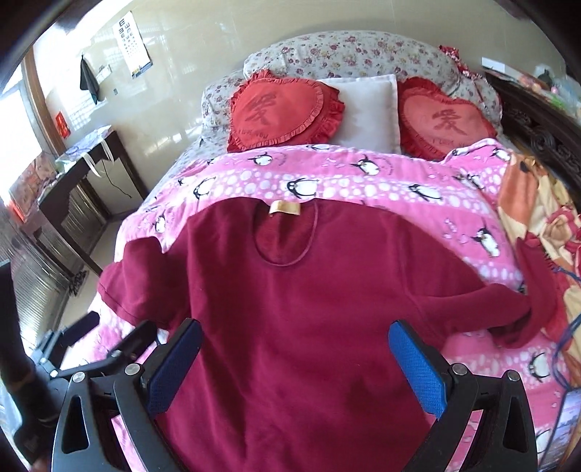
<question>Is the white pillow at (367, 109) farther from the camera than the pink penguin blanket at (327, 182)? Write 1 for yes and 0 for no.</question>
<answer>1</answer>
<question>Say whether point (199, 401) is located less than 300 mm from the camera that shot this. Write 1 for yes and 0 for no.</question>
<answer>1</answer>
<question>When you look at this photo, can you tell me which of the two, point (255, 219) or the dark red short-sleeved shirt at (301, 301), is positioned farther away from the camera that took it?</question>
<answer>point (255, 219)</answer>
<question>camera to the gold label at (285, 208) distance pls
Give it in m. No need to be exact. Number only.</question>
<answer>0.31</answer>
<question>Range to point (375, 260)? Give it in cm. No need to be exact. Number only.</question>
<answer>24</answer>
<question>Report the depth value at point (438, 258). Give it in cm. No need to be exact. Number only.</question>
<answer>22</answer>
